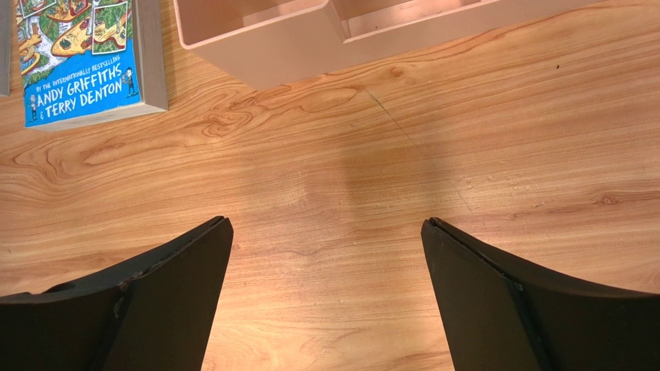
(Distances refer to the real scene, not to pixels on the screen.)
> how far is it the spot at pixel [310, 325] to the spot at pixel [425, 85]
I get 19.7 centimetres.
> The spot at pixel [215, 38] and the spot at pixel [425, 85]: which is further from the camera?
I think the spot at pixel [425, 85].
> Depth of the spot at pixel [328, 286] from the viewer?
Roughly 25.0 centimetres.
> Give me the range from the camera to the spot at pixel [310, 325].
25.4 centimetres or so.
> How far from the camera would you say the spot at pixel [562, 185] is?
The spot at pixel [562, 185] sits about 21.5 centimetres away.
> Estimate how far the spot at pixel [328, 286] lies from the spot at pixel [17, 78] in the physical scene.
About 35.6 centimetres, straight-line.
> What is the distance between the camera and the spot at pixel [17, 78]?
I'd say 31.9 centimetres.
